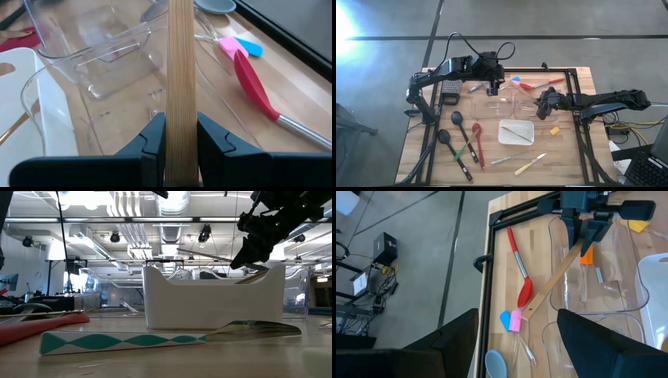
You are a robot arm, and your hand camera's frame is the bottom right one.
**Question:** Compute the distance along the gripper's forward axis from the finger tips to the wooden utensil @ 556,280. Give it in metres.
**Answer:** Close to 0.194 metres.

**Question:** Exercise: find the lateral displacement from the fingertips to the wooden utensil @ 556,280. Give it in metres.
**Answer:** Estimate: 0.086 metres to the right.

